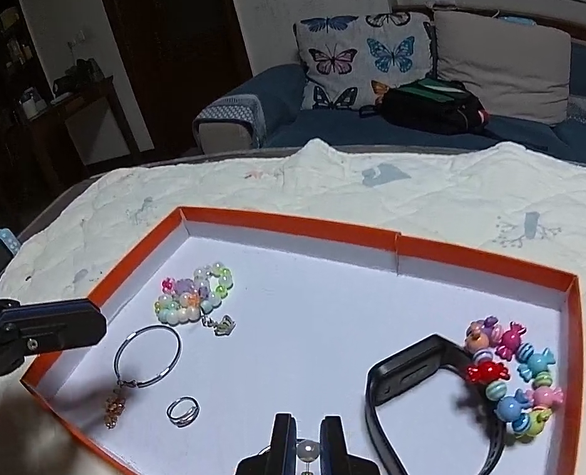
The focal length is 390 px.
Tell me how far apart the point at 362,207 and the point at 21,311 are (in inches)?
10.14

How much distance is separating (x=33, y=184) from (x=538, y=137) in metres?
3.255

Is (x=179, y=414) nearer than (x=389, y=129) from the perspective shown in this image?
Yes

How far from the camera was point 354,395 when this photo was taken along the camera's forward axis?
17.7 centimetres

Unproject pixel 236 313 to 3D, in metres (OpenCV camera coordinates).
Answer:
(-0.037, 0.048, 0.241)

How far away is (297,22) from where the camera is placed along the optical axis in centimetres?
164.1

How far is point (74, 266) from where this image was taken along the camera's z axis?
1.156 feet

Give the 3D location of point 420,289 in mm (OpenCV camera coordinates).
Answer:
(79, 30, 228)

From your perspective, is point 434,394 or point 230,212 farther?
point 230,212

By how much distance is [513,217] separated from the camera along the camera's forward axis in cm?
26.8

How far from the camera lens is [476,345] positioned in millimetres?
159

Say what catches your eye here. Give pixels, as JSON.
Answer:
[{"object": "ring", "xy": [183, 411]}]

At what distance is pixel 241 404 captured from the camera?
0.607 feet

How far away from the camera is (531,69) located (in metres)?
1.310

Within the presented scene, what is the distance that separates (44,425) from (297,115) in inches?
63.66

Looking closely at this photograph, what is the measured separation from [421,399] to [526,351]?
2.48 inches

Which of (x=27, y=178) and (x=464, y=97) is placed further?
(x=27, y=178)

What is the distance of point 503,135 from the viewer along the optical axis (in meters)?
1.224
